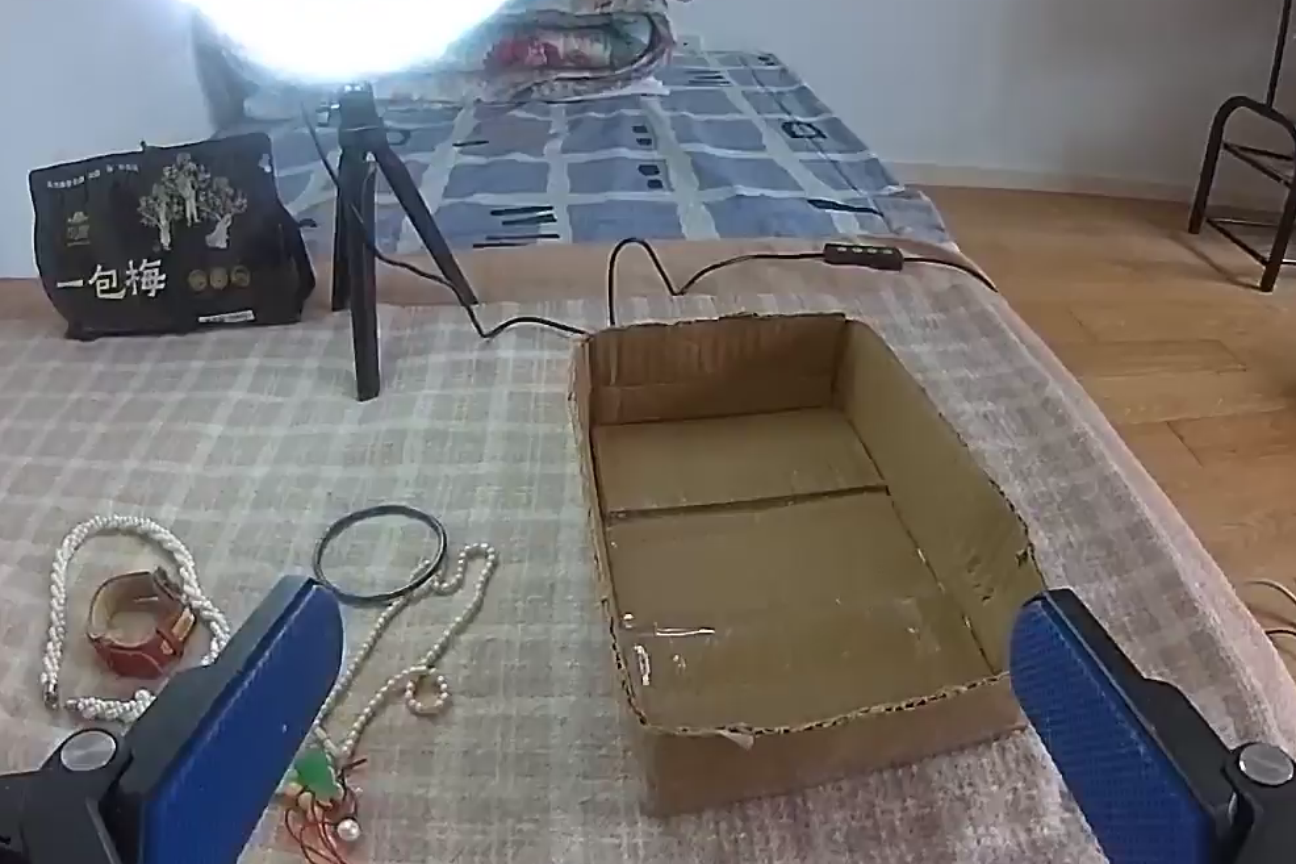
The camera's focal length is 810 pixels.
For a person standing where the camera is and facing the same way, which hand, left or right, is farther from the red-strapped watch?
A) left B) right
B) right
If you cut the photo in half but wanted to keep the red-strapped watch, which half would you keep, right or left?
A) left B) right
A) left
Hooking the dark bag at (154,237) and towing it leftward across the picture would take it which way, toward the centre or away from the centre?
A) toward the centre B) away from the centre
B) away from the centre
